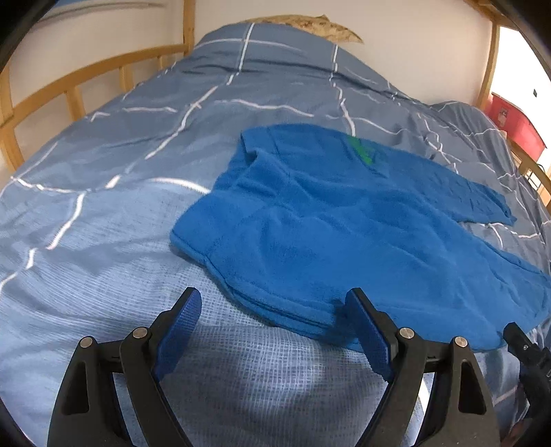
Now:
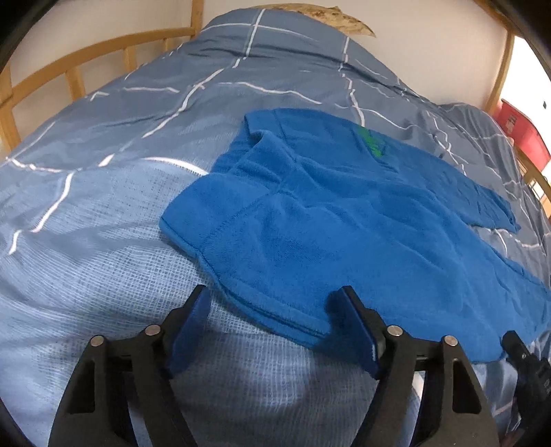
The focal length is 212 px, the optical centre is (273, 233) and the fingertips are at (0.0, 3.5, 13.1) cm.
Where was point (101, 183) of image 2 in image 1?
[112, 203]
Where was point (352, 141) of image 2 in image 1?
[343, 151]
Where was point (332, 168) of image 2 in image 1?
[324, 179]
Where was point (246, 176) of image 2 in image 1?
[244, 192]
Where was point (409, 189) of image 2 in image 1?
[398, 194]
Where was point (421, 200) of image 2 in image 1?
[410, 204]
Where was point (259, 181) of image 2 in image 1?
[256, 196]
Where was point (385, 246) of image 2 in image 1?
[378, 248]
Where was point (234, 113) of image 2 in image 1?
[230, 132]
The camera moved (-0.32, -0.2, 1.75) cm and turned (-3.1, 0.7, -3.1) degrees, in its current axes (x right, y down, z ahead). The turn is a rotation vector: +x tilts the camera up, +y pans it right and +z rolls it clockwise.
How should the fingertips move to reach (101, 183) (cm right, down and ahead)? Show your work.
Same point in image 1: (112, 203)
Lens distortion: too large to triangulate
Depth by eye ≈ 13.8 cm
Right of the camera ≈ -15.2 cm
Down from the camera ≈ -4.5 cm
Offset = (right, down, depth) - fingertips = (-15.2, -4.5, 13.8) - (0.0, 3.5, 13.1) = (-15.2, -8.0, 0.7) cm
If I closed now, would that point be between the fingertips? no
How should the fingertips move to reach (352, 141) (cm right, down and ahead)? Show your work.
Same point in image 1: (343, 151)
Lens distortion: too large to triangulate
Depth by eye ≈ 25.7 cm
Right of the camera ≈ 11.0 cm
Down from the camera ≈ -12.7 cm
Offset = (right, down, depth) - fingertips = (11.0, -12.7, 25.7) - (0.0, 3.5, 13.1) = (11.0, -16.2, 12.6) cm
If I closed now, would that point be between the fingertips? no
